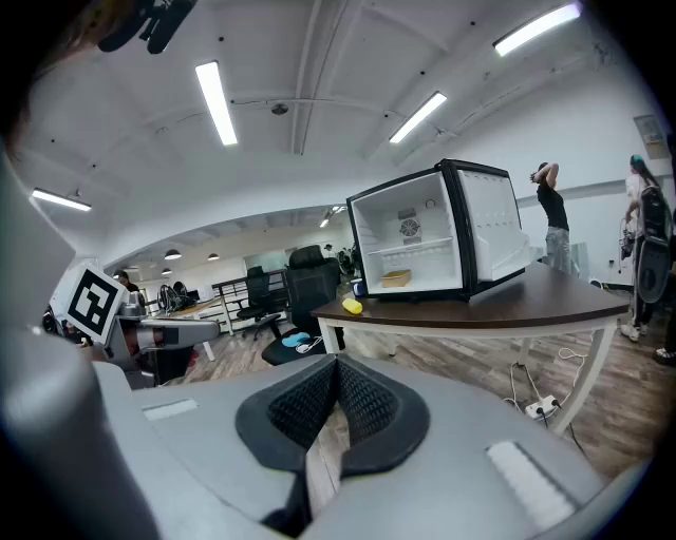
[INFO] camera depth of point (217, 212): 98.0 in
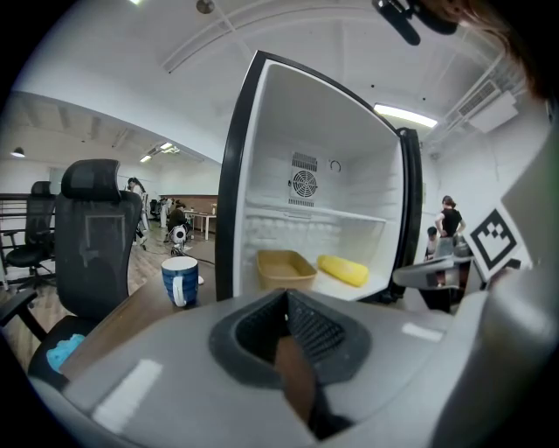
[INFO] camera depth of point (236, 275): 6.0 in
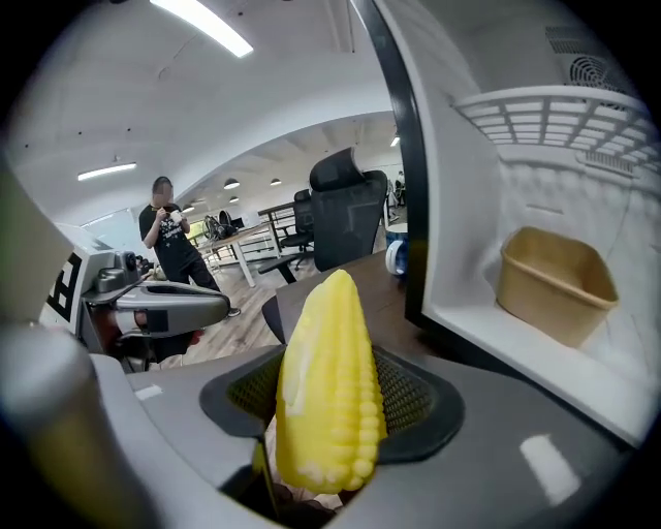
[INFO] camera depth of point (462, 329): 4.1 in
